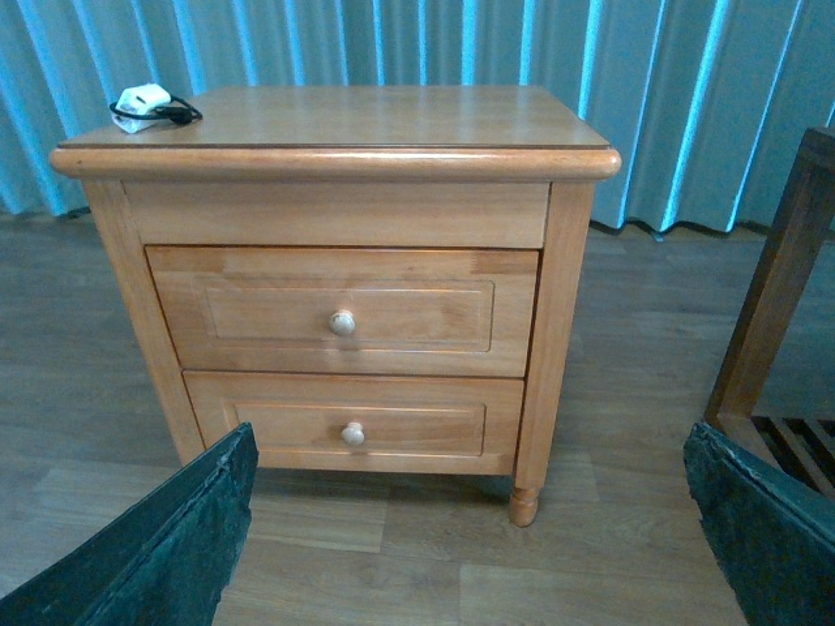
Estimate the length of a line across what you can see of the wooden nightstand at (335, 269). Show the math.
True size ~ 45.1 cm
Edge pixels: (96, 224), (572, 315)
Size in the image = sqrt((572 - 96)**2 + (315 - 224)**2) = 485 px
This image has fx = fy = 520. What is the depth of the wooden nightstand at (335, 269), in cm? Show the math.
Depth = focal length * true size / size in the image = 520 * 45.1 / 485 = 48.4 cm
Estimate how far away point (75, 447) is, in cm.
82.0
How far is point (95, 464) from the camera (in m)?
0.79
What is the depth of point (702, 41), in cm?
122.3
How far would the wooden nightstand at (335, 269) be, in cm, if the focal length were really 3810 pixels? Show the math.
Depth = focal length * true size / size in the image = 3810 * 45.1 / 485 = 354.3 cm
